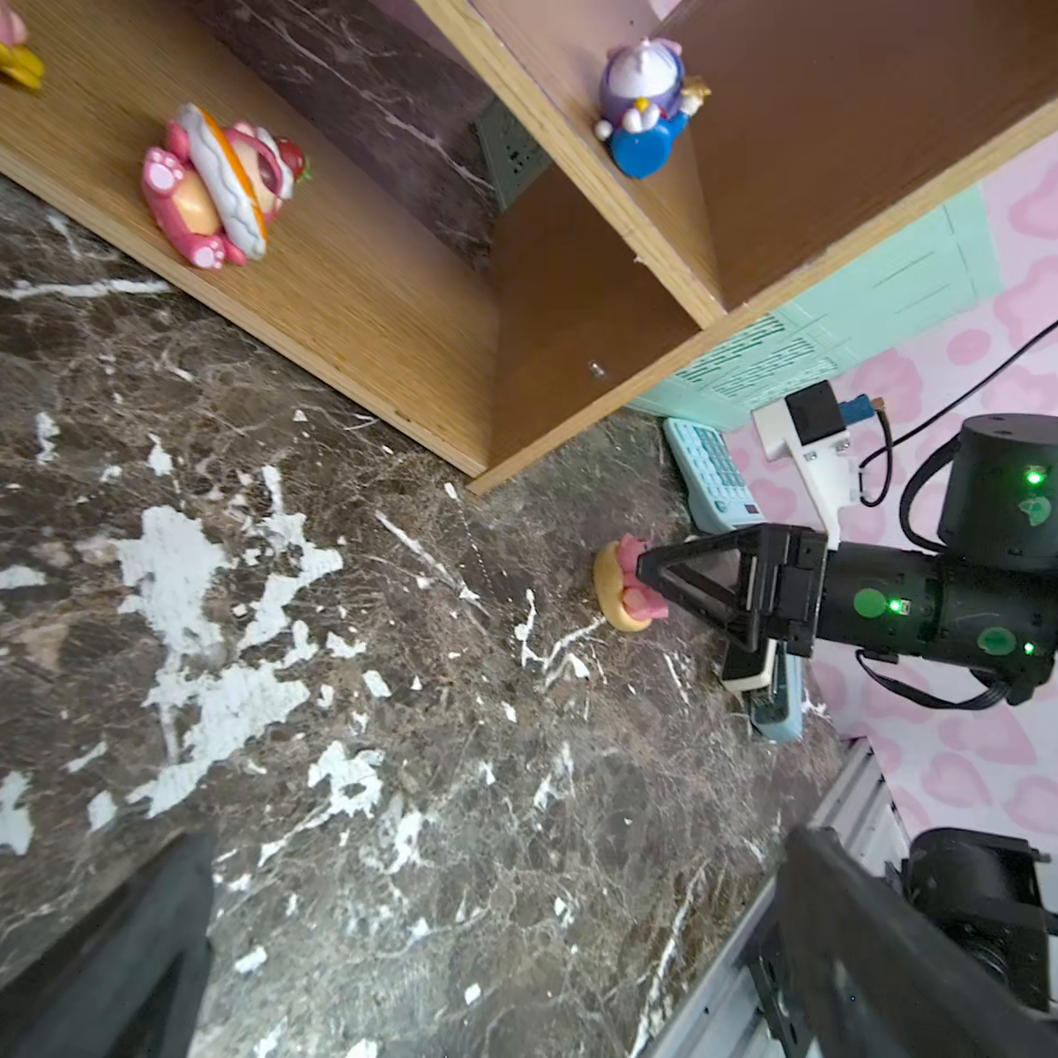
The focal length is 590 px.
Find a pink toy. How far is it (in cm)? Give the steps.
Position in the image: (223, 178)
Opposite edges: (178, 250), (250, 124)
Apparent size = √((250 - 178)² + (250 - 124)²) = 145 px
Actual size ≈ 5.8 cm
Distance = focal length · actual size / apparent size = 590 · 5.8 / 145 = 23.6 cm
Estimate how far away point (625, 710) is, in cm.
39.8
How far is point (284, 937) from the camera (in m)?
0.214
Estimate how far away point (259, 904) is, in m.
0.211
